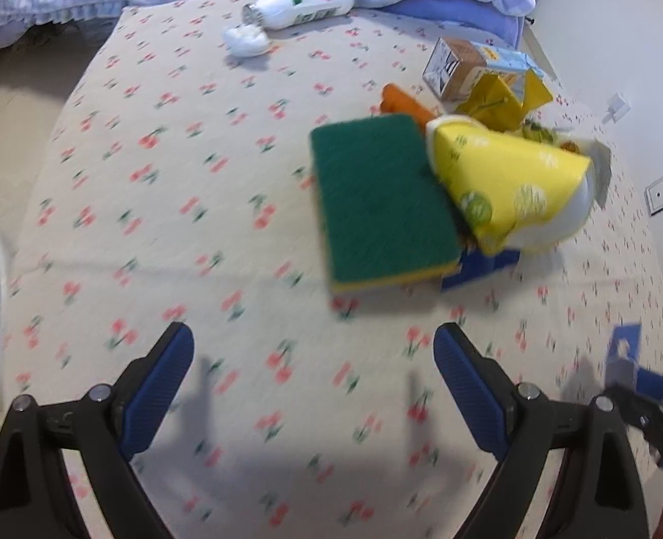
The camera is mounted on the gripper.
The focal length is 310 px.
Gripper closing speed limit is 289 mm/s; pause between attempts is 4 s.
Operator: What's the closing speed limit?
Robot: 289 mm/s
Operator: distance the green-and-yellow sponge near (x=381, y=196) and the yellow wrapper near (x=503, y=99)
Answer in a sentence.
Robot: The distance from the green-and-yellow sponge near (x=381, y=196) to the yellow wrapper near (x=503, y=99) is 12.4cm.
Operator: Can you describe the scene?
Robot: A two-jawed gripper with blue pads reaches over a white cloth with a red cherry-like print. A green and yellow sponge lies near a yellow patterned container on its side, with a small box and an orange object close by. A white bottle lies at the far end.
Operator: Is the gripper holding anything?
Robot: No, the gripper's jaws are open and empty.
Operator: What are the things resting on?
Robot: A white cherry-print cloth
